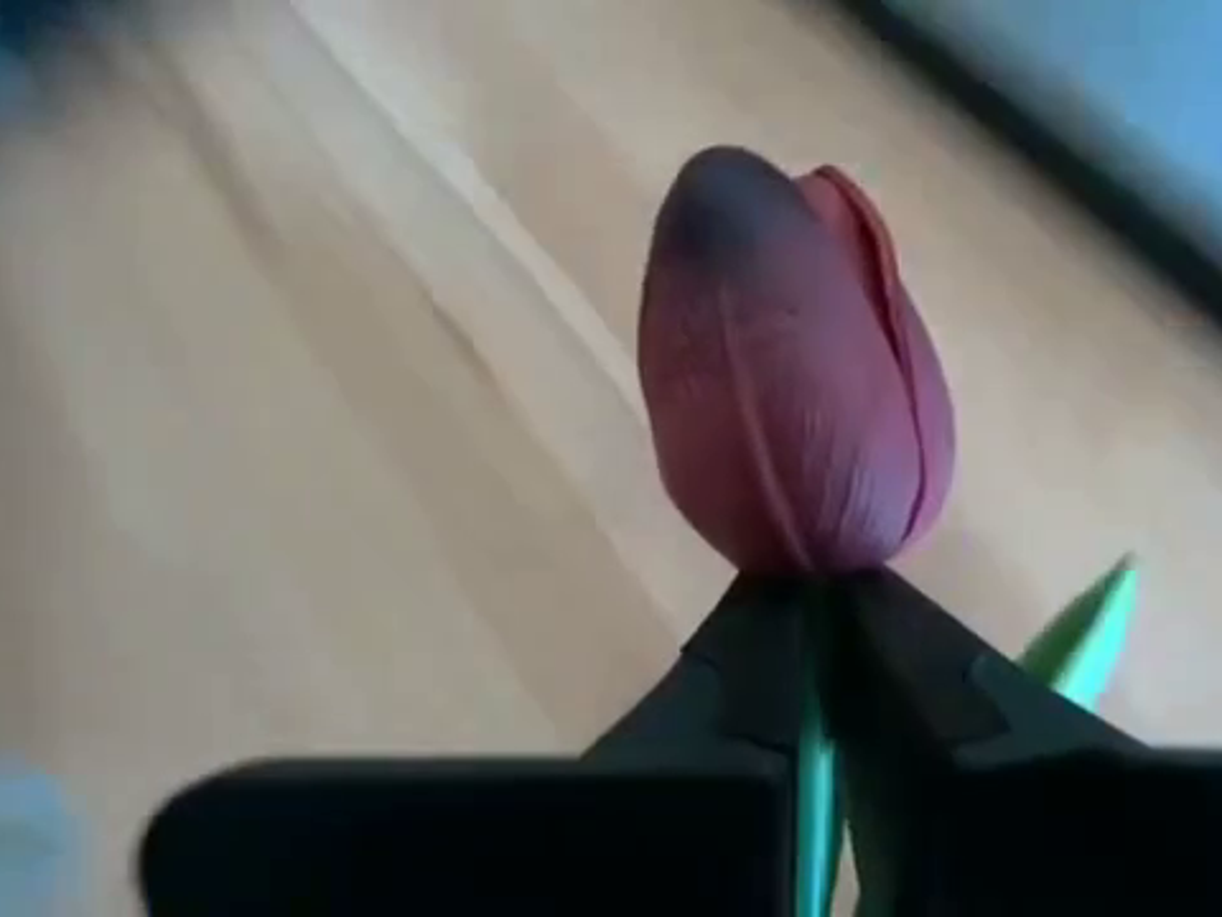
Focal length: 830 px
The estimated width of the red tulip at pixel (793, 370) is 3.5 cm.
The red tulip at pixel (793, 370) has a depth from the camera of 9.0 cm.
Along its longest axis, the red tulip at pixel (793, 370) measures 5.2 cm.
